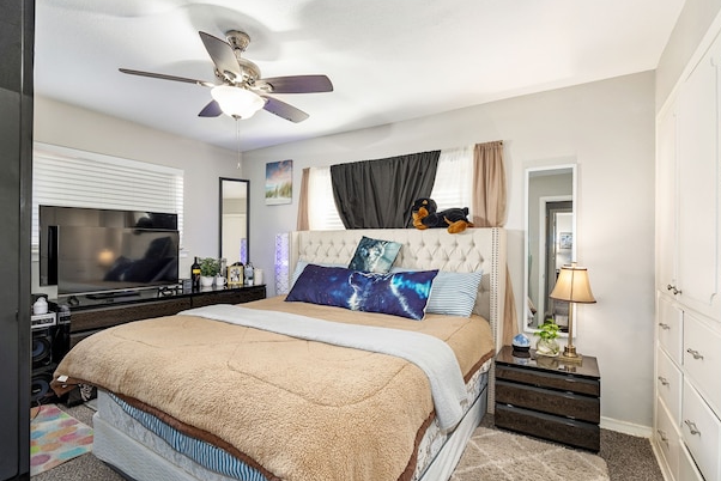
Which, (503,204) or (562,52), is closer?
(562,52)

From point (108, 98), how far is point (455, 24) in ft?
9.78

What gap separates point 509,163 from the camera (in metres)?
3.05

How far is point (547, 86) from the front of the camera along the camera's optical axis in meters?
2.85

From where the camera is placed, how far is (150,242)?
372cm

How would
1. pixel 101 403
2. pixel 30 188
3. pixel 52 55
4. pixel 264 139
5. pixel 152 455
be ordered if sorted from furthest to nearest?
pixel 264 139
pixel 52 55
pixel 101 403
pixel 152 455
pixel 30 188

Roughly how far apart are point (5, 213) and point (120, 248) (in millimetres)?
3605

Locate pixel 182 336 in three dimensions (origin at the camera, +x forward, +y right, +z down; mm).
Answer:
(2002, -991, 537)

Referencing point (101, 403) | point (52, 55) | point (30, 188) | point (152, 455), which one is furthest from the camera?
point (52, 55)

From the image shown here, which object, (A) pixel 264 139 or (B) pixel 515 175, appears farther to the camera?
(A) pixel 264 139

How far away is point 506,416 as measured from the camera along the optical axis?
2.50 m

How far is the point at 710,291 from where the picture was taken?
1.45 meters

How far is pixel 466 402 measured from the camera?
2.21m

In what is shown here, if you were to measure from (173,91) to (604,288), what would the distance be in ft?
12.5

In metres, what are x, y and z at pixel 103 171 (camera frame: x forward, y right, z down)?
(3.64, -2.59, -0.69)

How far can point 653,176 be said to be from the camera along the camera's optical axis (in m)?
2.53

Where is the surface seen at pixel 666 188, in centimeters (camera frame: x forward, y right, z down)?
(219, 189, -32)

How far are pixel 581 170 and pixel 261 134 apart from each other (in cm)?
326

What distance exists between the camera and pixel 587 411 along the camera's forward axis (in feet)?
7.36

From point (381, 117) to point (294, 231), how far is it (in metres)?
1.69

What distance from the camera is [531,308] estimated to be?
2955 millimetres

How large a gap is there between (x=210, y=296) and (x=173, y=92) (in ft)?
6.77

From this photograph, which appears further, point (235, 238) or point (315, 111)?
point (235, 238)
